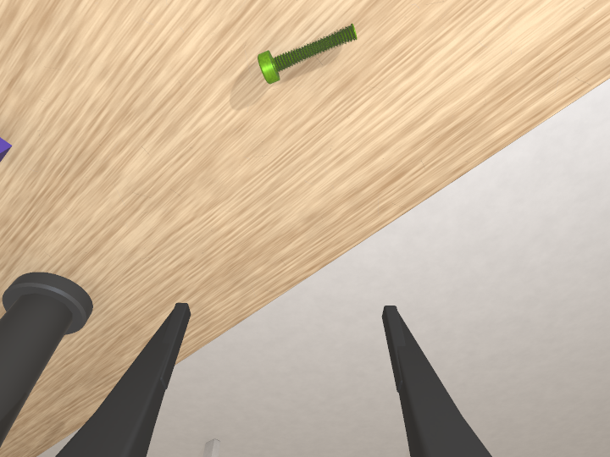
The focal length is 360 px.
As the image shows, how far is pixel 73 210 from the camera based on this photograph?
1.195ft

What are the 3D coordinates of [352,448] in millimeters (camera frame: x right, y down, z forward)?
(275, 1285, 2112)

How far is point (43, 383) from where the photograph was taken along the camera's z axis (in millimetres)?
539

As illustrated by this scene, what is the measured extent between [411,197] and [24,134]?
1.184 feet

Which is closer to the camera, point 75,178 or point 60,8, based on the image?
point 60,8

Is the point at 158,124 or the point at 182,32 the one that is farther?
the point at 158,124

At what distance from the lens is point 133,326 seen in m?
0.469

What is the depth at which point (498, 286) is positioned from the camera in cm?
136.2

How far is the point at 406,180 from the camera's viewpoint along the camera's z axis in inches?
13.93

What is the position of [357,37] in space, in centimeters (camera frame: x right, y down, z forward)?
(4.1, -14.8, 28.0)

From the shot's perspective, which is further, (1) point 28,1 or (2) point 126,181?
(2) point 126,181

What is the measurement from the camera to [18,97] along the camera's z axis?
30.0 cm

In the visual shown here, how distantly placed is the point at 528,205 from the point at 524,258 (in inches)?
9.23

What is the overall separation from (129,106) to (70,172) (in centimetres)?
9.4

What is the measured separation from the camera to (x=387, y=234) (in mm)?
1207

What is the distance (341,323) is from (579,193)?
92.9 centimetres

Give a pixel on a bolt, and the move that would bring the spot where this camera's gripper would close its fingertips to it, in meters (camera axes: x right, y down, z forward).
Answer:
[302,53], offset (0.005, -0.163, 0.127)

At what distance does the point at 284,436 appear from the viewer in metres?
2.008
